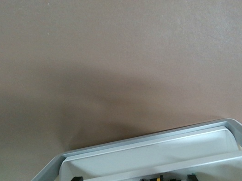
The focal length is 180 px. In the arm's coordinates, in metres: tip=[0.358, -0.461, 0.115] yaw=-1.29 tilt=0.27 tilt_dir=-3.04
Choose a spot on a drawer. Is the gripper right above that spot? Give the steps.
Drawer: pixel (151, 153)
Spot straight below the gripper: (144, 127)
Gap right in the image ≈ 0.010 m
Gap up in the image ≈ -0.032 m
Image right, in the arm's axes = (cos(yaw), sin(yaw)) = (cos(-1.29), sin(-1.29)) = (0.277, -0.961)
Image up, in the arm's axes = (-sin(yaw), cos(yaw)) = (0.961, 0.277)
Move = gap right × image right + gap up × image up = 0.010 × (0.277, -0.961) + (-0.032) × (0.961, 0.277) = (-0.028, -0.018) m
Goal = tip + move = (0.358, -0.461) + (-0.028, -0.018) = (0.330, -0.479) m
Length of the move = √((-0.028)² + (-0.018)²) = 0.033 m
Lined up (within 0.02 m)? 0.033 ≥ 0.02, so no
